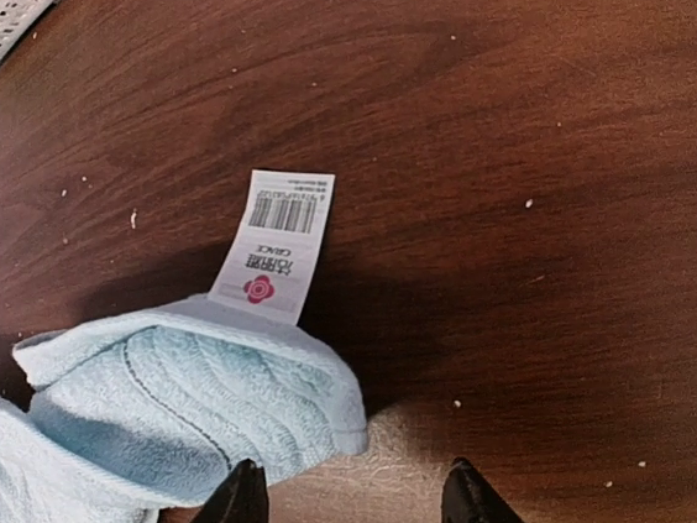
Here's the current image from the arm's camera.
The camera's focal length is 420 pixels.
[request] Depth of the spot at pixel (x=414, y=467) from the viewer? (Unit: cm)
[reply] 11.9 centimeters
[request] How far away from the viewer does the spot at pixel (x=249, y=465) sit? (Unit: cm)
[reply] 8.7 centimeters
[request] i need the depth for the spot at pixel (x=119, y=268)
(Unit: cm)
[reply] 16.7 centimeters
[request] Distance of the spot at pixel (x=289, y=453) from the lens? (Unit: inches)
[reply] 4.7 inches
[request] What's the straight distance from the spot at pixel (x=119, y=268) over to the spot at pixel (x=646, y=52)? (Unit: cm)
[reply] 21.3 centimeters
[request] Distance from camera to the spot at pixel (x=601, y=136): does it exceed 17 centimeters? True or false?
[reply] false
